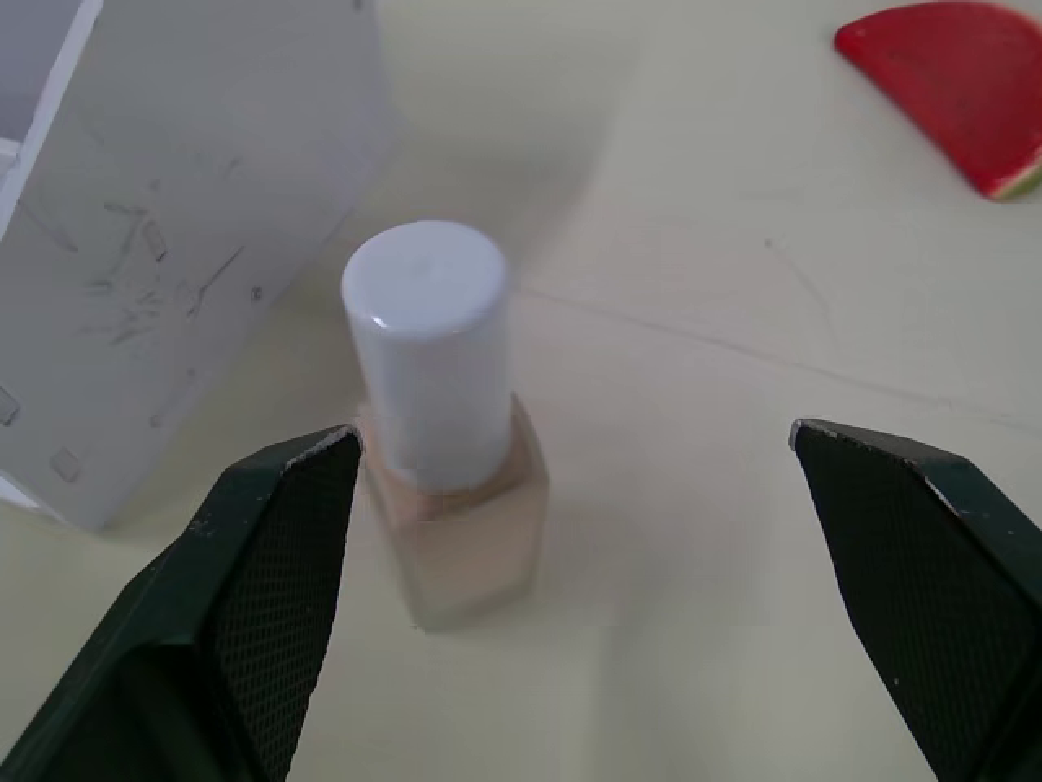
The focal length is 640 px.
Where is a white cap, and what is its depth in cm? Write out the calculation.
Position in the image: (425, 285)
Edges: (360, 358), (505, 354)
Size in the image = sqrt((505 - 360)^2 + (358 - 354)^2) = 145 px
True size ≈ 2.0 cm
Distance = focal length * true size / size in the image = 640 * 2.0 / 145 = 8.8 cm
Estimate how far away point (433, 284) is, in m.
0.085
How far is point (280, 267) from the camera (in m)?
0.219
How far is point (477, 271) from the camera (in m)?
0.086
